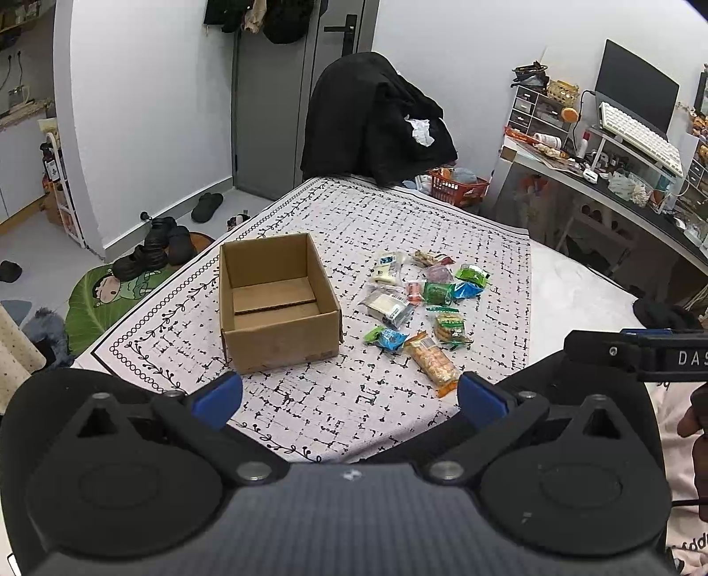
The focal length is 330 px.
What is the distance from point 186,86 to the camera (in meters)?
1.182

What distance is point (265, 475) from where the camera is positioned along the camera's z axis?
0.058 meters

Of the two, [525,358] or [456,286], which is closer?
[525,358]

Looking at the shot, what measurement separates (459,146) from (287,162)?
34.27 inches

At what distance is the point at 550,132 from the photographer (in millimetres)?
861

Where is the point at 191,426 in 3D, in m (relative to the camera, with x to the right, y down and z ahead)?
(-0.041, 0.034, 0.073)

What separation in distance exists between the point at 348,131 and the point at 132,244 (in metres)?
1.146

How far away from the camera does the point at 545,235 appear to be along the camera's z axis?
3.446 ft

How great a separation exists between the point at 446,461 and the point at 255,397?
1.300 ft

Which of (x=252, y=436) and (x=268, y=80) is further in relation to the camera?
(x=268, y=80)

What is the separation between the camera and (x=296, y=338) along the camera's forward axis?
413 millimetres

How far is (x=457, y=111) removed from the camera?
108.7 cm

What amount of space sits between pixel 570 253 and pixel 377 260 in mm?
955

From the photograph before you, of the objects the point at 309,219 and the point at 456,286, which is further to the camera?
the point at 309,219

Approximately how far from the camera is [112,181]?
108.1cm

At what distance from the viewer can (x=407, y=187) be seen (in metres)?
0.930

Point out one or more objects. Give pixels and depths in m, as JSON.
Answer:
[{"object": "patterned cloth", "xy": [354, 398], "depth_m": 0.424}]

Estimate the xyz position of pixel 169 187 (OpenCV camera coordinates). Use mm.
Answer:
(-909, -539, 1407)
